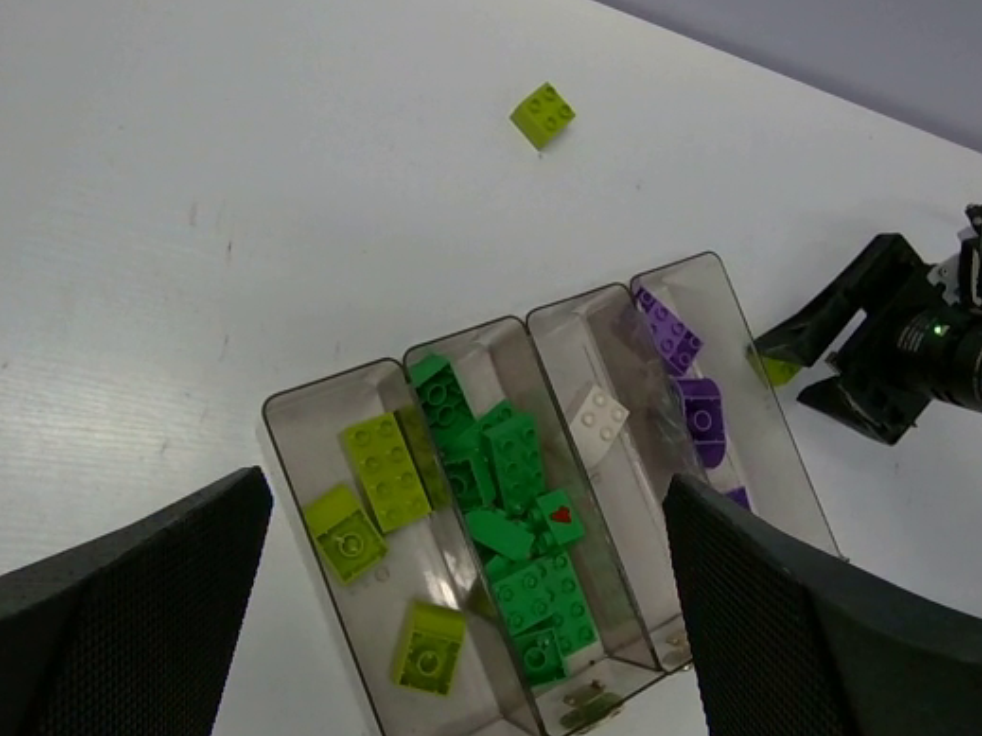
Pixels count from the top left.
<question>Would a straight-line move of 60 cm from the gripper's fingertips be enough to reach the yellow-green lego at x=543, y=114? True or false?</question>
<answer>True</answer>
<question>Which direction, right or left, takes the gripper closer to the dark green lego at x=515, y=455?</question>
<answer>right</answer>
